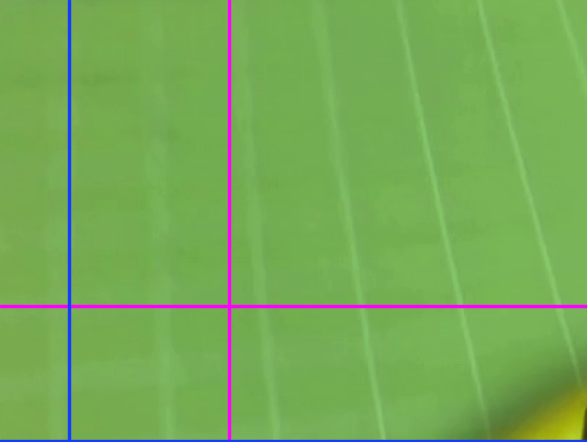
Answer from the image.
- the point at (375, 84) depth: 19.2 in
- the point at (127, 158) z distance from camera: 19.1 in
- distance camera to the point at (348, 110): 18.9 in
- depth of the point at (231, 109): 19.3 in
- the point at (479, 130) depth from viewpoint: 18.3 in
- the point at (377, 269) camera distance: 17.1 in
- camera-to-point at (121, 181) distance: 18.8 in
